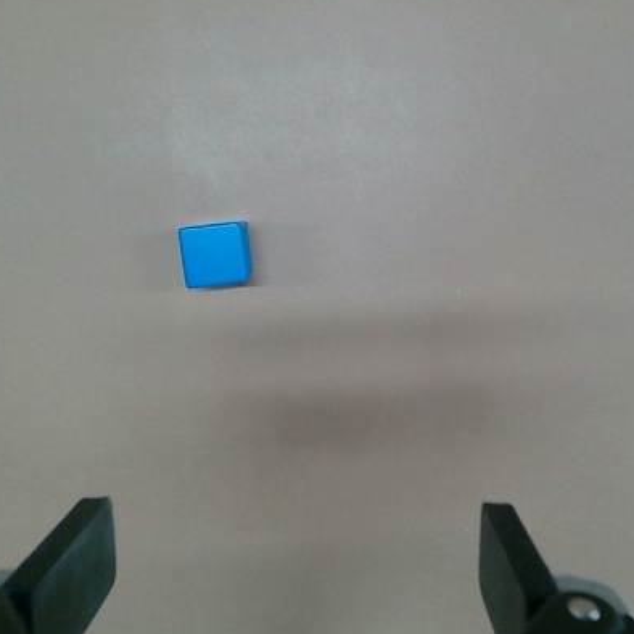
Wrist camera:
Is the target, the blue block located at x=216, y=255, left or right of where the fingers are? left
